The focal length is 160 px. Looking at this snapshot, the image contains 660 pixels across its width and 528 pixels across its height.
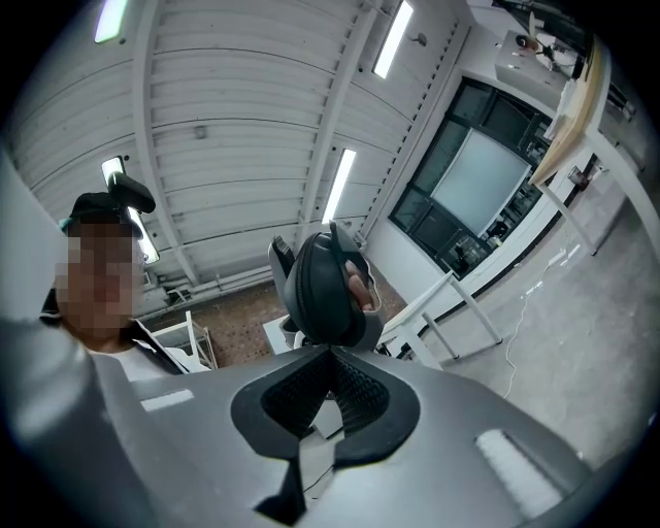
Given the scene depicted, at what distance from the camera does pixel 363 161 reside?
8.098 ft

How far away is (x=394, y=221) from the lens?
3.682 meters

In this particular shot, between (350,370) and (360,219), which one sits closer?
(350,370)

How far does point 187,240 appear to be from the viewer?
1855 millimetres

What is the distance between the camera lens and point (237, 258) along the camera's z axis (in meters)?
2.666

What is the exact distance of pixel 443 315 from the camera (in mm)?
2900

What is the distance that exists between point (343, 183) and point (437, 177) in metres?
2.113

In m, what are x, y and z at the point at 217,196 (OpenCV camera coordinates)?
(-1.508, -0.947, 1.714)

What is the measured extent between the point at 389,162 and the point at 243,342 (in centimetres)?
436.8

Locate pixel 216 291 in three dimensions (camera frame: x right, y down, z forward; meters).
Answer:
(-2.117, 0.450, 2.510)

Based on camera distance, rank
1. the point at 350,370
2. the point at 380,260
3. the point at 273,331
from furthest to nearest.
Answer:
the point at 380,260, the point at 273,331, the point at 350,370

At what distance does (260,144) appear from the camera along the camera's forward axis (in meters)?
1.532

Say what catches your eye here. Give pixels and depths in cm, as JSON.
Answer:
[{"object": "case", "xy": [321, 294], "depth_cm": 11.4}]

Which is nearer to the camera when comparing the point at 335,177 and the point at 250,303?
the point at 335,177

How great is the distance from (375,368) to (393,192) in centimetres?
389.0

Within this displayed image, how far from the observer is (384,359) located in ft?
0.261

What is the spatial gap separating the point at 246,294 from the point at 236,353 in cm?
111.3

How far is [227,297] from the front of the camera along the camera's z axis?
8.759 ft
